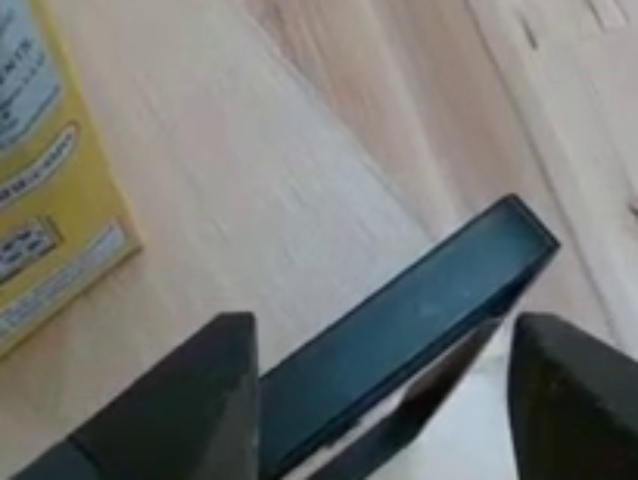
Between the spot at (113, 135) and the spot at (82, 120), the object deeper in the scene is the spot at (113, 135).
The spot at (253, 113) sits 18.3 cm from the camera.
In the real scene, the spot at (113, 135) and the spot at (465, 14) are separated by 21.9 cm, point to point.
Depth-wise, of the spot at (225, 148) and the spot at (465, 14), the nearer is the spot at (225, 148).
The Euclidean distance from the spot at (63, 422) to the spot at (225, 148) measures 5.5 cm.
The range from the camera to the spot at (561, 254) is 34.1 cm.
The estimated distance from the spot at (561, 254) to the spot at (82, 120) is 24.6 cm.
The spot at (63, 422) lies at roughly 16.5 cm from the camera.
